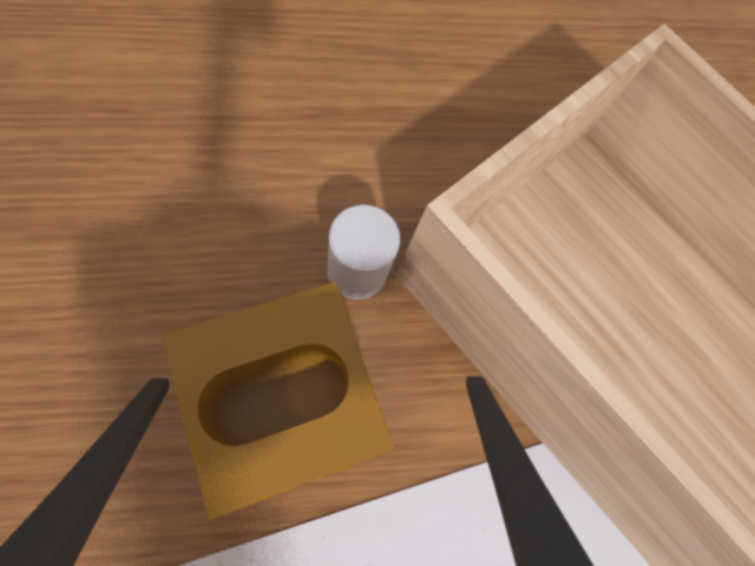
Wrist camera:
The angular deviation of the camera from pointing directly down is 18 degrees.
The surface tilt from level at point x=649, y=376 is 0 degrees.
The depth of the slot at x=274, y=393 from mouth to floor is 0.03m.
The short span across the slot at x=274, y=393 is 0.03m.
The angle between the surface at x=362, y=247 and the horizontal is 0 degrees.
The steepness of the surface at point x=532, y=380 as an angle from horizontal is 90 degrees.
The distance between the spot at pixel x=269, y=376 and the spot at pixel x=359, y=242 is 0.07m.
